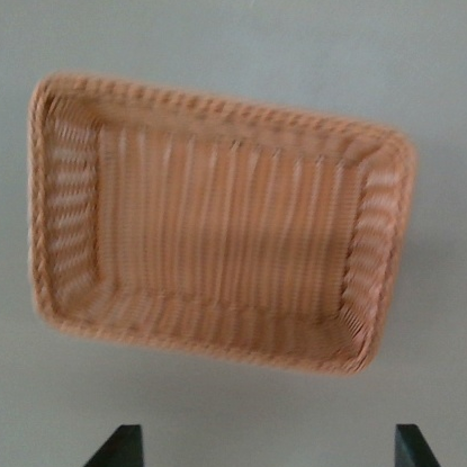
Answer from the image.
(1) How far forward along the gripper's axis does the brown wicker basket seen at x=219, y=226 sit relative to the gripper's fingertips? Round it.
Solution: About 30 centimeters, forward only.
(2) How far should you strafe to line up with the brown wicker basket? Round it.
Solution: 7 centimeters left.
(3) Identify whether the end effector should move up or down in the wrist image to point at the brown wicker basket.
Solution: I'd say up.
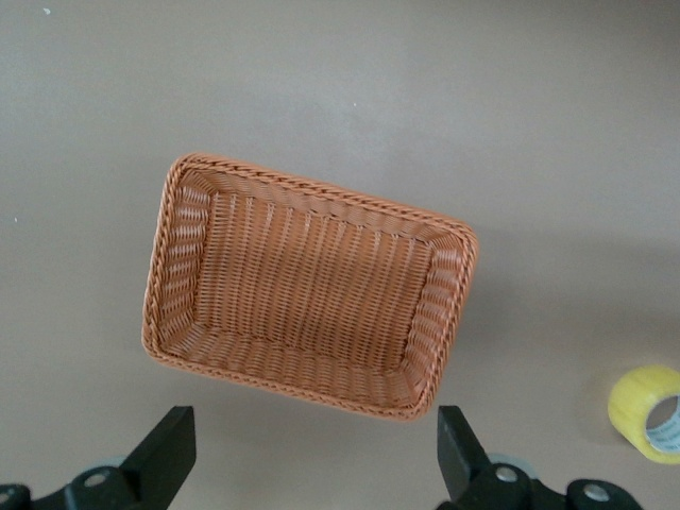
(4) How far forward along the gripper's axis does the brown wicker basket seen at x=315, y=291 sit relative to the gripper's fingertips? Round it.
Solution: About 35 centimeters, forward only.
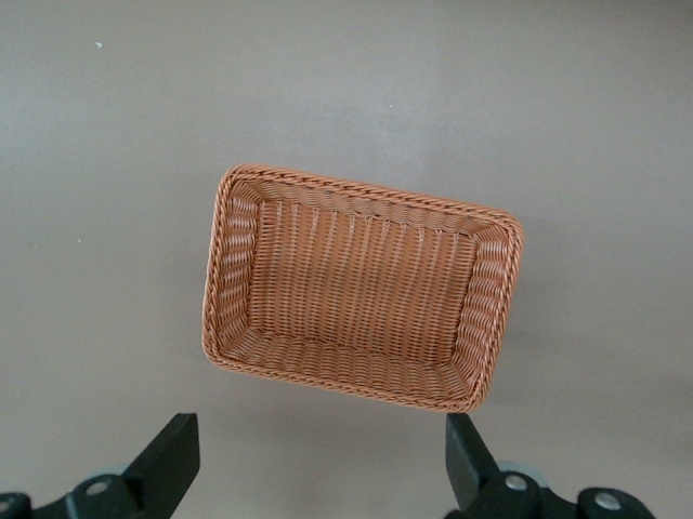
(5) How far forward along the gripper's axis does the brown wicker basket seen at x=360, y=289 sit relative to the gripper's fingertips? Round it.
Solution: About 37 centimeters, forward only.
